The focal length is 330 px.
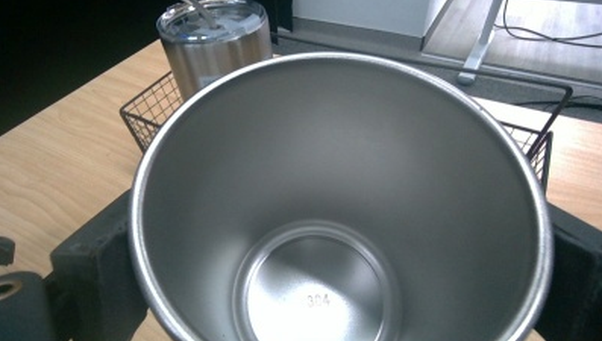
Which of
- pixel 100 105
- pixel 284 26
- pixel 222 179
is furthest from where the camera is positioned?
pixel 284 26

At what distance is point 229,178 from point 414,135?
0.172ft

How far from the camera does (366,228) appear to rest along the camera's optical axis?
10.9 centimetres

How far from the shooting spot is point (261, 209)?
0.104 meters

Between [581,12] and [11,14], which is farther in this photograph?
[581,12]

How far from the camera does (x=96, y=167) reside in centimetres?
39.5

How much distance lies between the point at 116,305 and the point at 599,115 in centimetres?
176.7

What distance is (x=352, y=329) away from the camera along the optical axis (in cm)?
9.7

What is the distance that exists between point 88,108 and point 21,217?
0.651ft

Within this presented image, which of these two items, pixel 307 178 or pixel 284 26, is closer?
pixel 307 178

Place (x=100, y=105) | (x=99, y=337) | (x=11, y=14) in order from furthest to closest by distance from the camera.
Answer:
(x=11, y=14)
(x=100, y=105)
(x=99, y=337)

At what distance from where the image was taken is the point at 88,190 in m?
0.370

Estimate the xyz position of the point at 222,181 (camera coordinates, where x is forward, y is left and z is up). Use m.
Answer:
(0.092, 0.022, -0.003)

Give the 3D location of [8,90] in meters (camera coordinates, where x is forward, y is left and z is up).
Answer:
(0.761, 0.693, 0.190)

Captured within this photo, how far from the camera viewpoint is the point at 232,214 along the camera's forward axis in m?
0.097

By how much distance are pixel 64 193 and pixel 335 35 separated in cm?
180.1

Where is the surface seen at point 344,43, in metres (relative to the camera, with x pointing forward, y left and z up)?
(1.836, -0.243, 0.706)

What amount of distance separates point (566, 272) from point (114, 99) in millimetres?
563

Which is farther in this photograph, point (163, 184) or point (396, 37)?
point (396, 37)

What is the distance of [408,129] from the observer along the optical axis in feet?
0.297

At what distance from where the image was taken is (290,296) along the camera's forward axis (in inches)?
4.00

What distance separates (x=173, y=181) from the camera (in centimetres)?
7.6

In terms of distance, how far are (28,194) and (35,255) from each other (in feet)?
0.318
